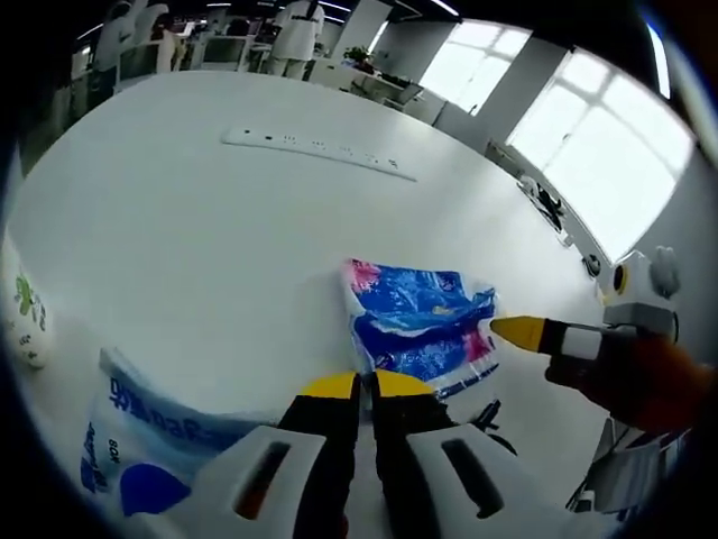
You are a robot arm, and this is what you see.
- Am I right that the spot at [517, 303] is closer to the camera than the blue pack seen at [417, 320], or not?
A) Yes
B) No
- B)
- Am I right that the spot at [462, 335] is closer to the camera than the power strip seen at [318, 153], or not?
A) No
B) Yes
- B)
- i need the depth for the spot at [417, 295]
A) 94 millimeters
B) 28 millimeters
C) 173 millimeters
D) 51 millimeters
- C)
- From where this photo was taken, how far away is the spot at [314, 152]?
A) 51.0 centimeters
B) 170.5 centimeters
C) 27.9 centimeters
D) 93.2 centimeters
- C)
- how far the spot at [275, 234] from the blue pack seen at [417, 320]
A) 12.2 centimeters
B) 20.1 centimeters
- A)
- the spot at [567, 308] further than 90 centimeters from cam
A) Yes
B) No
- B)
